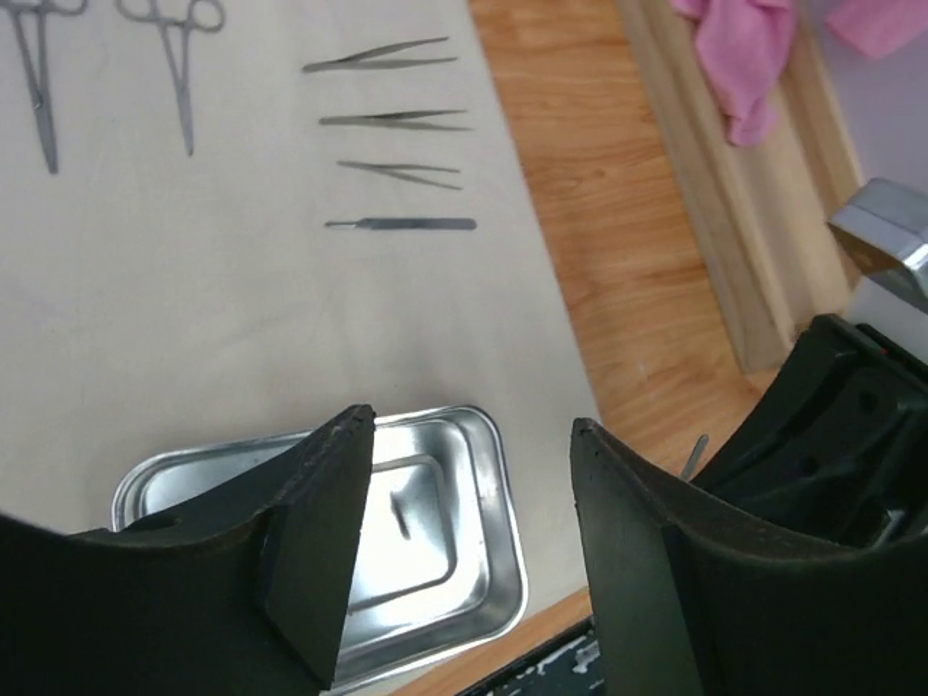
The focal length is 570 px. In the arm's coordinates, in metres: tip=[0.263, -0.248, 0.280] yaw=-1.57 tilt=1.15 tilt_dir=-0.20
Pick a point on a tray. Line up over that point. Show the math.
Tray: pixel (440, 586)
Going straight down, the gripper lands at: (315, 460)
Gap right in the image ≈ 0.097 m
Gap up in the image ≈ -0.086 m
Image right, in the arm's axes = (cos(yaw), sin(yaw)) = (cos(-1.57), sin(-1.57)) = (0.001, -1.000)
Image up, in the arm's axes = (-sin(yaw), cos(yaw)) = (1.000, 0.001)
Move = gap right × image right + gap up × image up = 0.097 × (0.001, -1.000) + (-0.086) × (1.000, 0.001) = (-0.086, -0.097) m
Target = tip + move = (0.263, -0.248) + (-0.086, -0.097) = (0.177, -0.345) m
Distance to move = √((-0.086)² + (-0.097)²) = 0.130 m
Already lined up (within 0.02 m)? 0.130 ≥ 0.02, so no
